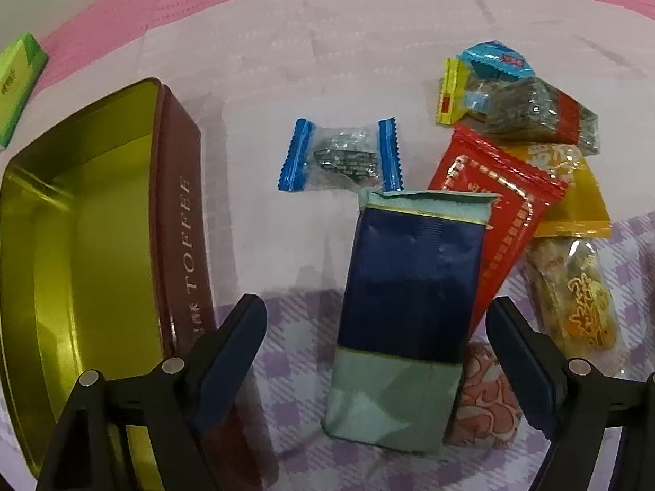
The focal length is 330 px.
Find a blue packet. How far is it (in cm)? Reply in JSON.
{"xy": [356, 158], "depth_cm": 15.9}
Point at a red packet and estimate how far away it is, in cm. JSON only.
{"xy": [474, 165], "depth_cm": 14.3}
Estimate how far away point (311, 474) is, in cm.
12.0
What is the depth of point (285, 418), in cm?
13.1
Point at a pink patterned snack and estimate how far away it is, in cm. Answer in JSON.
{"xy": [486, 421], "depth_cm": 11.3}
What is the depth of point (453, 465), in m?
0.124
